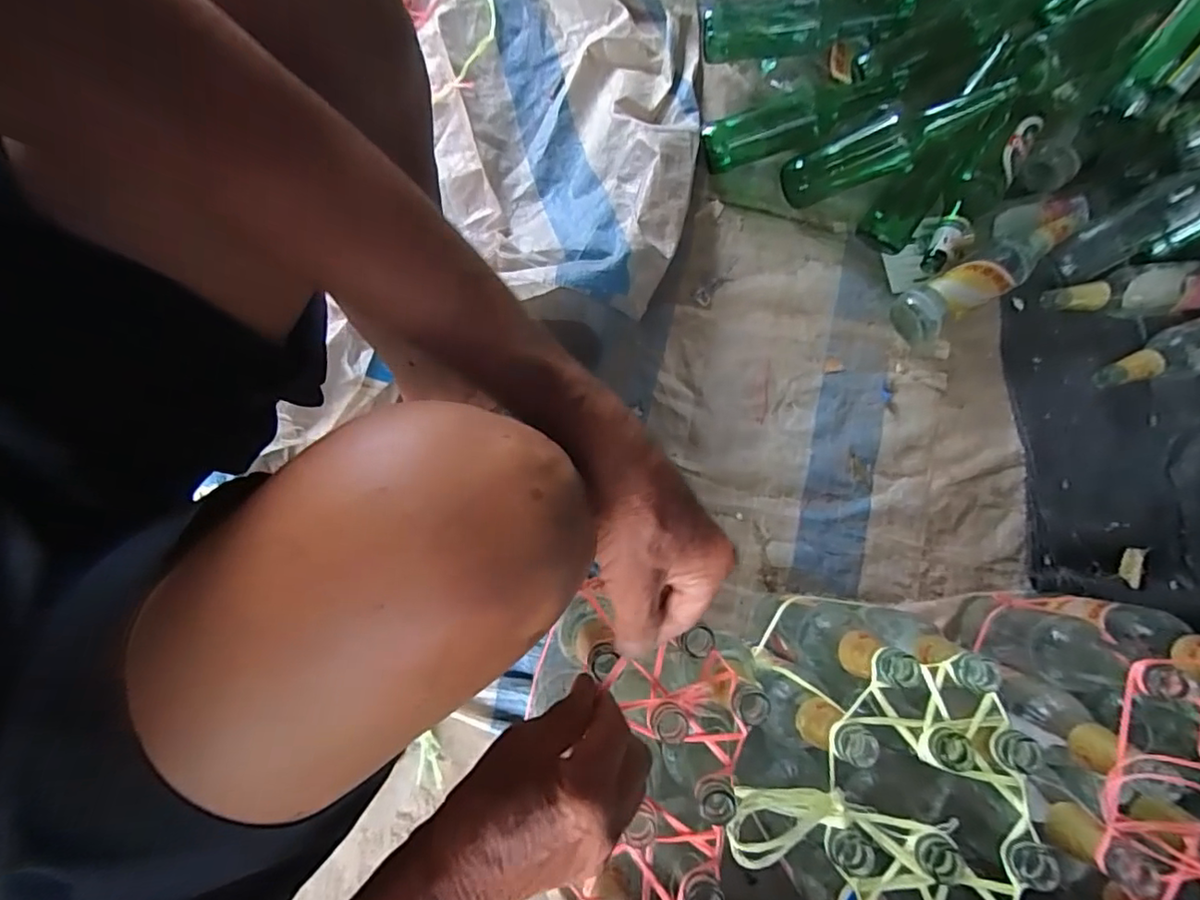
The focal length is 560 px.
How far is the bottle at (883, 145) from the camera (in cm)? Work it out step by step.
Edges: (785, 200), (1010, 83)
True size ≈ 33.0 cm
Size in pixels = √((1010 − 785)² + (200 − 83)²) = 254 px
Depth = focal length × true size ÷ size in pixels = 560 × 33.0 ÷ 254 = 72.8 cm
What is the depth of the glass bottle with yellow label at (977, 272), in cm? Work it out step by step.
Edges: (895, 329), (1087, 208)
True size ≈ 30.9 cm
Size in pixels = √((1087 − 895)² + (329 − 208)²) = 227 px
Depth = focal length × true size ÷ size in pixels = 560 × 30.9 ÷ 227 = 76.2 cm
